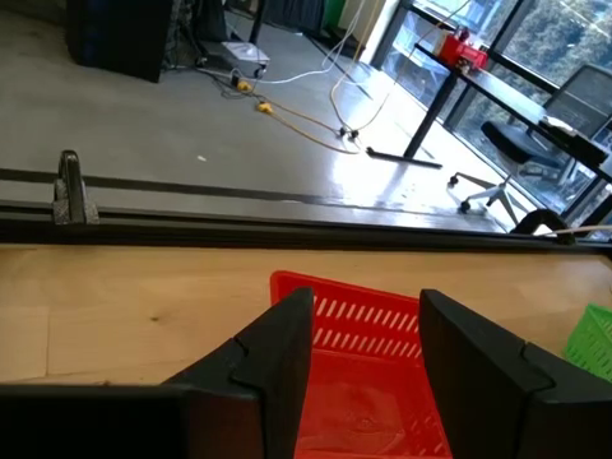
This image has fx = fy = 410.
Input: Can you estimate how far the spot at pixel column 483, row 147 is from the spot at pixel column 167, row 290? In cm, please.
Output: 384
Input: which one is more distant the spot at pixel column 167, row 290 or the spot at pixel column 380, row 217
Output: spot at pixel column 380, row 217
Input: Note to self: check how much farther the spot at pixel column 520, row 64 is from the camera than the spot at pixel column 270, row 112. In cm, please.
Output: 73
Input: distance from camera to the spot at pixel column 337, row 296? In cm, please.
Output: 27
